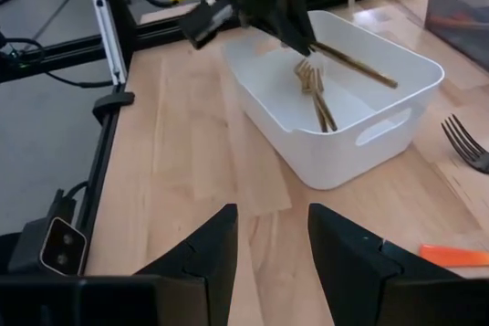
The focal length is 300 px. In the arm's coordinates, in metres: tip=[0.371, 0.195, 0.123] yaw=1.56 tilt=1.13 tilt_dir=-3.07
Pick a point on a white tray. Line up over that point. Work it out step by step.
White tray: at (366, 98)
Where the gripper would land: (297, 322)
Error right in the picture ≈ 0.105 m
Error up in the picture ≈ 0.231 m
Picture right, in the arm's axes = (cos(yaw), sin(yaw)) = (cos(1.56), sin(1.56)) = (0.011, 1.000)
Picture up, in the arm's axes = (-sin(yaw), cos(yaw)) = (-1.000, 0.011)
Move = error right · picture right + error up · picture up = 0.105 · (0.011, 1.000) + 0.231 · (-1.000, 0.011) = (-0.230, 0.108) m
Target = tip + move = (0.371, 0.195) + (-0.230, 0.108) = (0.141, 0.303) m
Length of the move = √((-0.230)² + 0.108²) = 0.254 m
Lined up to begin with (within 0.02 m)? 0.254 ≥ 0.02, so no
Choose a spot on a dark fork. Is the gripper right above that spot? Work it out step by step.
Dark fork: at (477, 157)
Where the gripper would land: (297, 322)
Error right in the picture ≈ 0.182 m
Error up in the picture ≈ 0.132 m
Picture right, in the arm's axes = (cos(yaw), sin(yaw)) = (cos(1.56), sin(1.56)) = (0.011, 1.000)
Picture up, in the arm's axes = (-sin(yaw), cos(yaw)) = (-1.000, 0.011)
Move = error right · picture right + error up · picture up = 0.182 · (0.011, 1.000) + 0.132 · (-1.000, 0.011) = (-0.130, 0.183) m
Target = tip + move = (0.371, 0.195) + (-0.130, 0.183) = (0.241, 0.378) m
Length of the move = √((-0.130)² + 0.183²) = 0.224 m
Lined up (within 0.02 m)? 0.224 ≥ 0.02, so no
